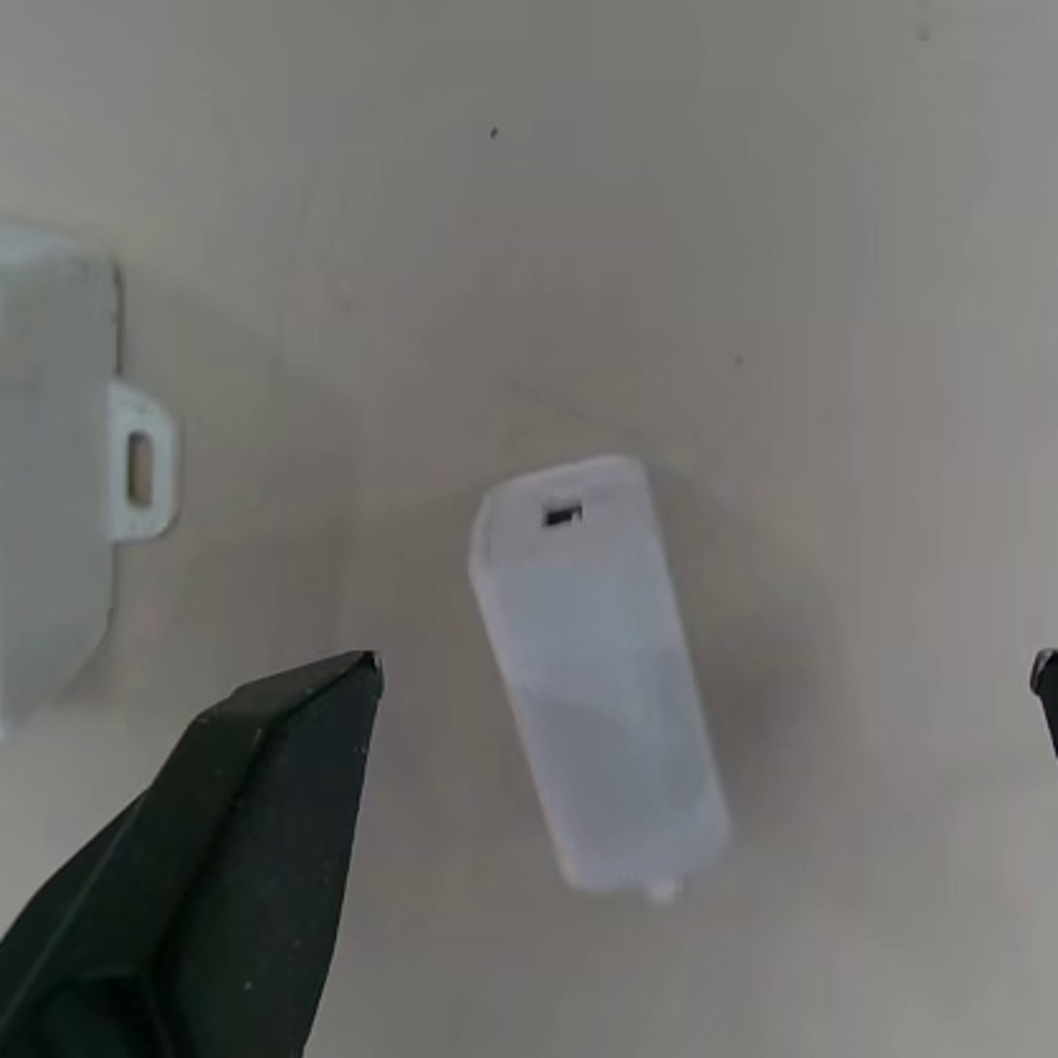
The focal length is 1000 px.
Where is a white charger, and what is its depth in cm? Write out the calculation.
Position in the image: (596, 674)
Edges: (546, 468), (646, 892)
Size in the image = sqrt((646 - 546)^2 + (892 - 468)^2) = 436 px
Physical size: about 5.6 cm
Distance = focal length * physical size / size in the image = 1000 * 5.6 / 436 = 12.8 cm
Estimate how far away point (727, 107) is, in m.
0.12
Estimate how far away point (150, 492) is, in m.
0.13
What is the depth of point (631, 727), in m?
0.12
